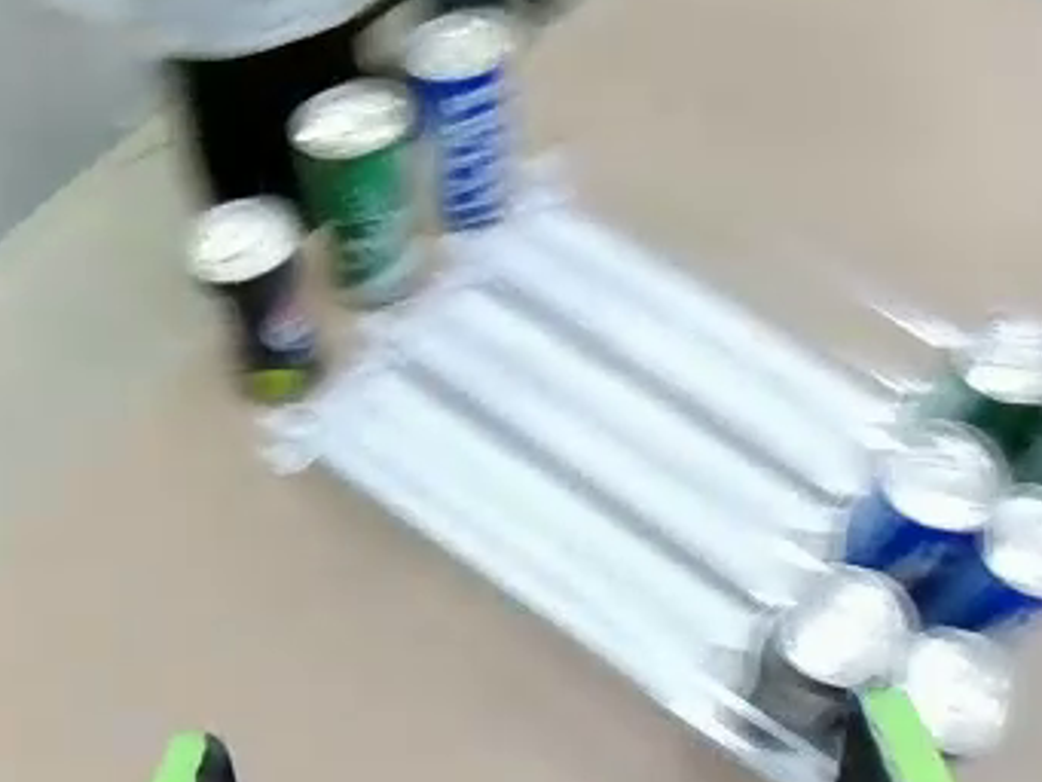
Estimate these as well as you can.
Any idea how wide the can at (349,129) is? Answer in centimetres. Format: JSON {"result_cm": 5.8}
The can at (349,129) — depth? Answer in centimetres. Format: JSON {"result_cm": 54.3}
